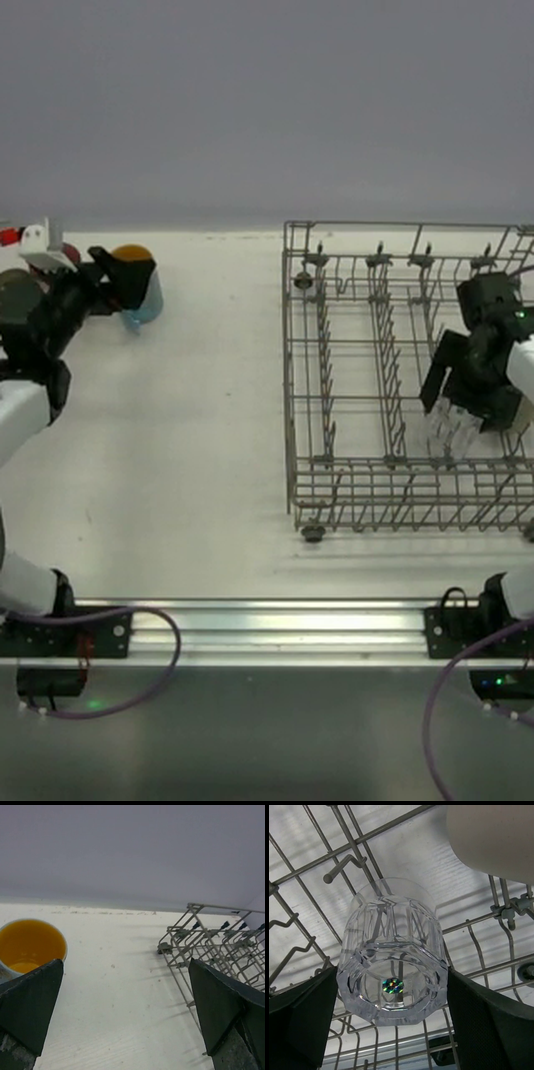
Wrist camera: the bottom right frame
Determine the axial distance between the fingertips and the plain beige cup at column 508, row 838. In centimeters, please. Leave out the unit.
2
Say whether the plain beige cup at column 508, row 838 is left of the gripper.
No.
